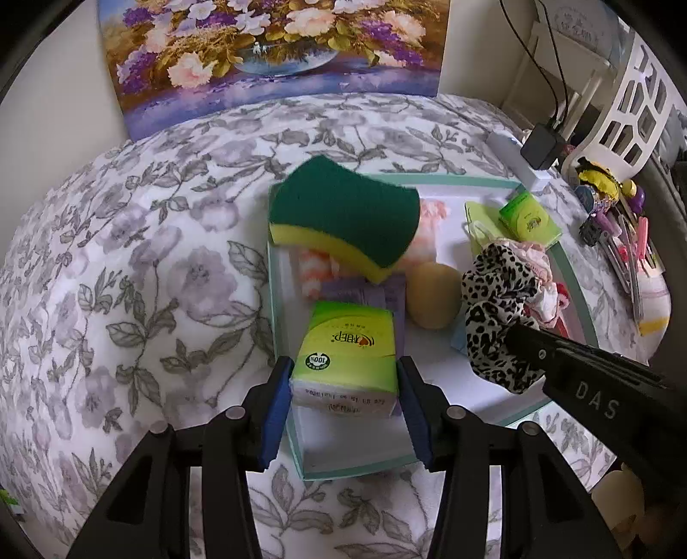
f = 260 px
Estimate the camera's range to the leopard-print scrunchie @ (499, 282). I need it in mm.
136 millimeters

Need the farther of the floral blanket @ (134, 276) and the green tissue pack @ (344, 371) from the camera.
the floral blanket

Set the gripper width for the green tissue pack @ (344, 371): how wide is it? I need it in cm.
4.3 centimeters

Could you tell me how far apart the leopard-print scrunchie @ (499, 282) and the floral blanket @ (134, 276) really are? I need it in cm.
31.1 centimeters

